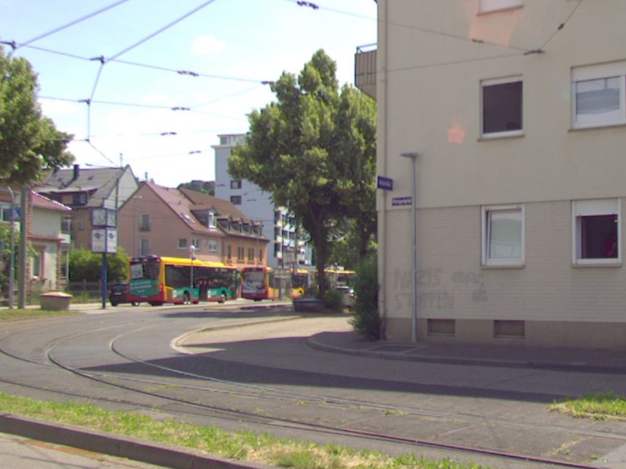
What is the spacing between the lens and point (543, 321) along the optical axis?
16.8 metres

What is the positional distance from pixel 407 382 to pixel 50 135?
1137 inches

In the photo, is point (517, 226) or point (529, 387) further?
point (517, 226)

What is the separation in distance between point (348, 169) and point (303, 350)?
20.2 m

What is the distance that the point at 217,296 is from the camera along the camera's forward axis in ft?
191

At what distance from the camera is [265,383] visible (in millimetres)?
11972

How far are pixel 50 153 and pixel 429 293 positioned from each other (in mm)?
20835

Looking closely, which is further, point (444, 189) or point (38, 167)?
point (38, 167)

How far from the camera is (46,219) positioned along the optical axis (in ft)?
206

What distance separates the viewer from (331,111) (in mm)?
42453

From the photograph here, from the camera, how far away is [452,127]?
18.5 meters

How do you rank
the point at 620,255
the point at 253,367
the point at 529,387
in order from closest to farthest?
the point at 529,387
the point at 253,367
the point at 620,255

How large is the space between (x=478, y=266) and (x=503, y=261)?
1.89 ft

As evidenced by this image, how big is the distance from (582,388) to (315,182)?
91.8 ft

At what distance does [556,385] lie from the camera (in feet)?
39.5

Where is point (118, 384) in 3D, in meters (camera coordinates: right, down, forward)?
(-3.02, 2.32, 12.49)

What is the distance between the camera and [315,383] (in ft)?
39.0

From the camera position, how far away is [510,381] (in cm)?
1259

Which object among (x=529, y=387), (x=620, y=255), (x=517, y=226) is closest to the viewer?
(x=529, y=387)

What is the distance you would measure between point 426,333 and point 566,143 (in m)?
5.57

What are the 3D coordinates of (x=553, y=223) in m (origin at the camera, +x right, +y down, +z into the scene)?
(5.47, -0.26, 16.81)

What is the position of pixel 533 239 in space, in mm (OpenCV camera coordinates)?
(5113, 113, 17092)

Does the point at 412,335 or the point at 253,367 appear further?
the point at 412,335
